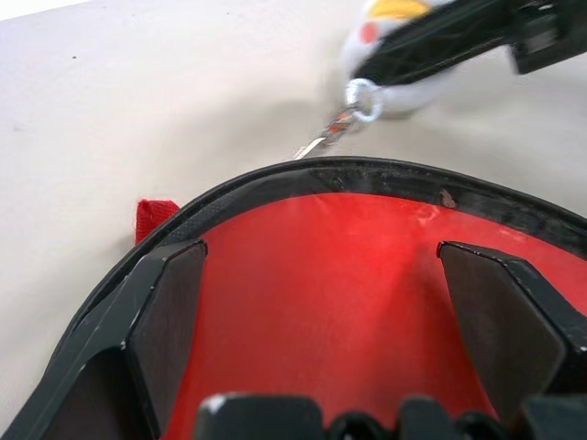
the spot at (x=138, y=298) range from camera = 64 millimeters
the spot at (x=135, y=304) range from camera = 63 millimeters
sensor-to-spot at (x=526, y=293) distance = 68 millimeters
the spot at (x=503, y=278) vs the spot at (x=236, y=216) nearer = the spot at (x=503, y=278)
measured depth of the spot at (x=157, y=183) = 142 millimeters
camera-to-spot at (x=553, y=333) distance = 61 millimeters
true distance the spot at (x=157, y=183) to the spot at (x=138, y=298) = 86 millimeters
